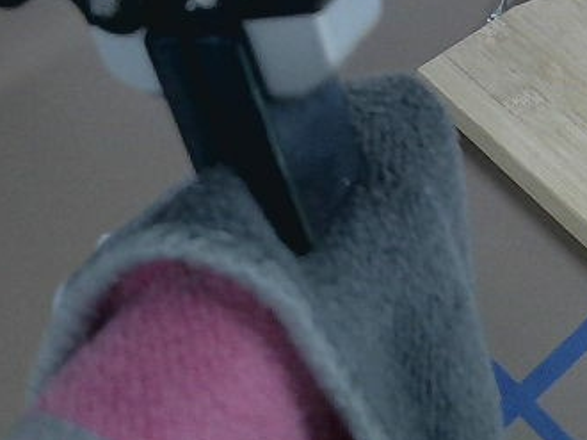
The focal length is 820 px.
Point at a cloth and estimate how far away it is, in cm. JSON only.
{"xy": [249, 401], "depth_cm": 12.8}
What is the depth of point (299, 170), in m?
0.139
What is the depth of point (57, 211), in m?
0.443
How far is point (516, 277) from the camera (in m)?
0.411
